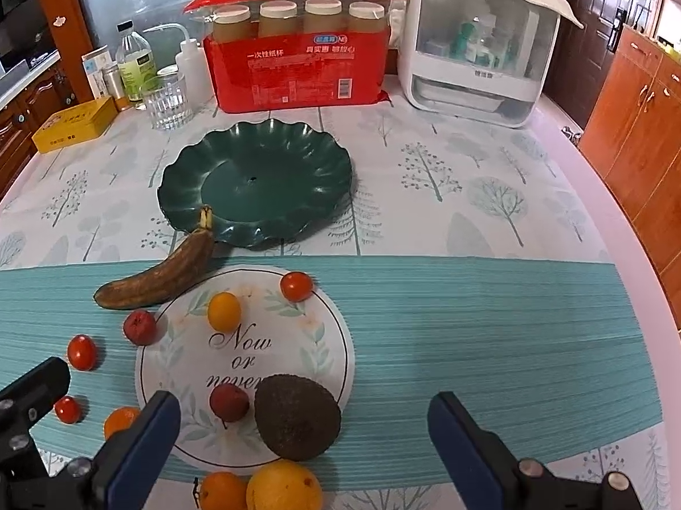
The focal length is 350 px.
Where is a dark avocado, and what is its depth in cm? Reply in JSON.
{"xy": [297, 414], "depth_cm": 22.9}
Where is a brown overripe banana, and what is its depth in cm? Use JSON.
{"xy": [155, 286], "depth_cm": 31.7}
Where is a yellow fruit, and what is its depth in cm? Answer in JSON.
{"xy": [281, 494], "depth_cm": 20.3}
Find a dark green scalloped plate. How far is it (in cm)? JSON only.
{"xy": [269, 178], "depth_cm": 42.3}
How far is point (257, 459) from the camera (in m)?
0.260
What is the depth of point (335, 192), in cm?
38.5
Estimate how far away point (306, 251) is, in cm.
36.7
